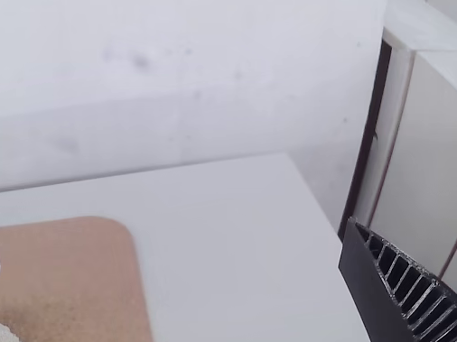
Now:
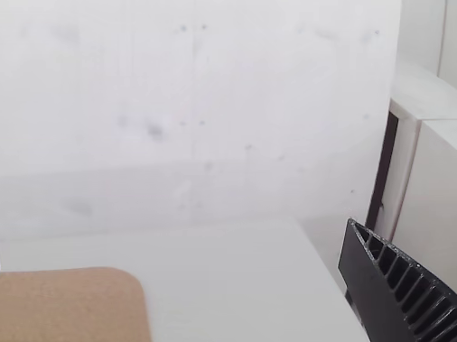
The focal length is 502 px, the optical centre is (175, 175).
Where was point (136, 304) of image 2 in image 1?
[127, 256]
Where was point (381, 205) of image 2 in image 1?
[375, 135]
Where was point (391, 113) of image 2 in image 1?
[384, 41]
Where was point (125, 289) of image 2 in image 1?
[115, 239]
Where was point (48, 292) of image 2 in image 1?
[36, 247]
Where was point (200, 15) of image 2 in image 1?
out of view
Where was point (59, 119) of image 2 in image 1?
[39, 57]
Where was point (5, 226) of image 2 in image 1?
out of view
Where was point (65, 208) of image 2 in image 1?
[50, 146]
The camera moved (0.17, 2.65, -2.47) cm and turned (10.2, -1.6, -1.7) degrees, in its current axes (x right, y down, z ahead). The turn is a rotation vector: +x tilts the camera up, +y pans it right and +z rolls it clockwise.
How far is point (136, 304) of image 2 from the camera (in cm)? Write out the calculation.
Same point in image 1: (127, 256)
Lens distortion: too large to triangulate
Depth ≈ 41.9 cm
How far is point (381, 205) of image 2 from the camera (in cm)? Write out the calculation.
Same point in image 1: (375, 135)
Lens distortion: too large to triangulate
Depth ≈ 80.1 cm
